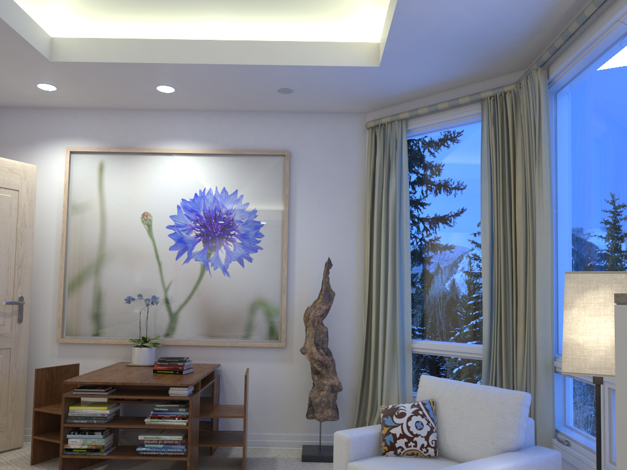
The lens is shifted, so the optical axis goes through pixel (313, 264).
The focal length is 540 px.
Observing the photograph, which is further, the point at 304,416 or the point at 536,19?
the point at 304,416

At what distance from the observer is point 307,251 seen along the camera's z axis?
4.04m

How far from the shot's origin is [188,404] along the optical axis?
3.22 m

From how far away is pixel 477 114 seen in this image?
3477mm

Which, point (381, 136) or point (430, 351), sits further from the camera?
point (381, 136)

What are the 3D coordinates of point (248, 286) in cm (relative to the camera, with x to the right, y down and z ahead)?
(-48, 17, 402)

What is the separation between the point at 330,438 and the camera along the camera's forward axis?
3.95 metres

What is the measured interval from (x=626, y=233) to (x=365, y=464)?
1522mm

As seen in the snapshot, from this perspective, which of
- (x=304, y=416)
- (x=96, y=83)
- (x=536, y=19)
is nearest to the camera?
(x=536, y=19)

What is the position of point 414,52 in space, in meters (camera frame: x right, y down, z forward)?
(0.57, -1.20, 3.08)

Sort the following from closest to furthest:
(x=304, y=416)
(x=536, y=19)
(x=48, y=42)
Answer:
(x=536, y=19) → (x=48, y=42) → (x=304, y=416)

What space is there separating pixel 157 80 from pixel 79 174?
1.05m

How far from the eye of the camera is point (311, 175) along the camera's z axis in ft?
13.4

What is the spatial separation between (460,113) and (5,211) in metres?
3.15

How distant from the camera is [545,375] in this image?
2822 millimetres

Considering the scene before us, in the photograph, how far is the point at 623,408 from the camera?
1.31 m

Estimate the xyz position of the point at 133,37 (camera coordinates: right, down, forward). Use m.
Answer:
(-1.13, -1.43, 3.41)

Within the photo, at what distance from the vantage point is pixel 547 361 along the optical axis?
2.83 metres

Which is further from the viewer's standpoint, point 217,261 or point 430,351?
point 217,261

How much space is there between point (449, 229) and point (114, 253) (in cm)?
243

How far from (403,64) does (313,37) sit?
1.98ft

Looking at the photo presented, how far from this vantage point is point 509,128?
3.24 metres

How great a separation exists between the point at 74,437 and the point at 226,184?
1.99 metres
